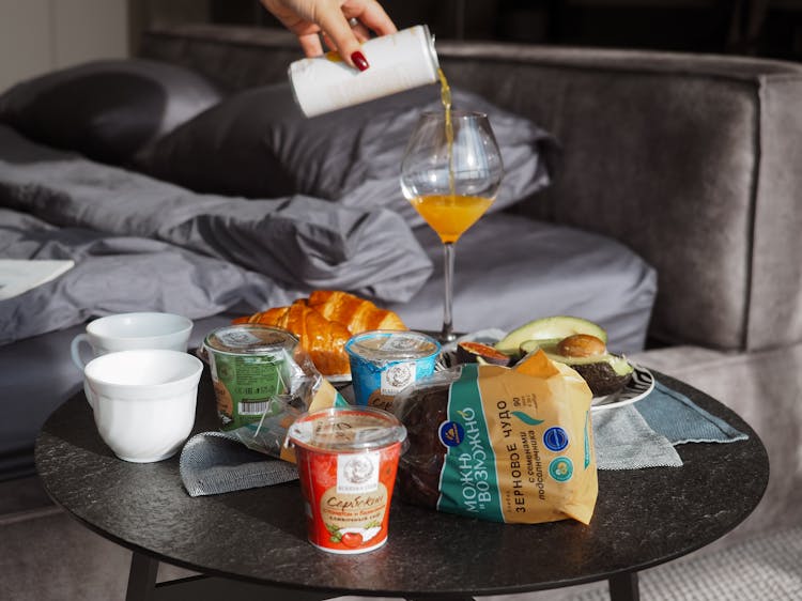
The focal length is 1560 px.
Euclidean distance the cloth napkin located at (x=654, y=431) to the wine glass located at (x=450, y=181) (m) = 0.4
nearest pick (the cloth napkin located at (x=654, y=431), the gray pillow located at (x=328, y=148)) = cloth napkin
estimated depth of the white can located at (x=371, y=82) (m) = 1.4
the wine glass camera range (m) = 1.6
